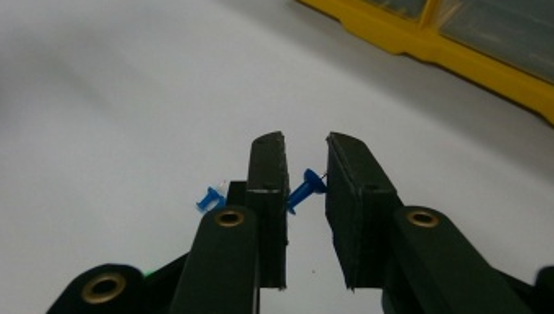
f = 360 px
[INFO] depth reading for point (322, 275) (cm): 18.7
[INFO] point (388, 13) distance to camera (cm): 27.8
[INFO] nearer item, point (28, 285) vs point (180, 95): point (28, 285)
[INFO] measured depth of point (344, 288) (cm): 18.3
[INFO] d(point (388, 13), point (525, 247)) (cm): 18.9
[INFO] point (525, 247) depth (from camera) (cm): 19.2
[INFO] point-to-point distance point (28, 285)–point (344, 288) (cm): 16.3
